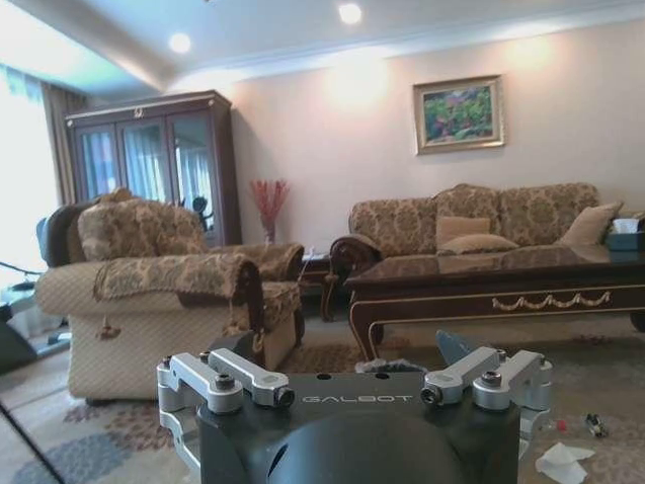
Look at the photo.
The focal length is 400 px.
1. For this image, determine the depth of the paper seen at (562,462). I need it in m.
It's 1.121m away.
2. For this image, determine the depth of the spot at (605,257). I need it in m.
It's 1.726m away.
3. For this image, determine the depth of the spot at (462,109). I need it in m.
It's 3.730m away.
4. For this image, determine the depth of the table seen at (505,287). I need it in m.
It's 1.676m away.
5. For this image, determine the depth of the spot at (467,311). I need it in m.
It's 1.707m away.
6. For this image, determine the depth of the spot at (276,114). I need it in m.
It's 4.025m away.
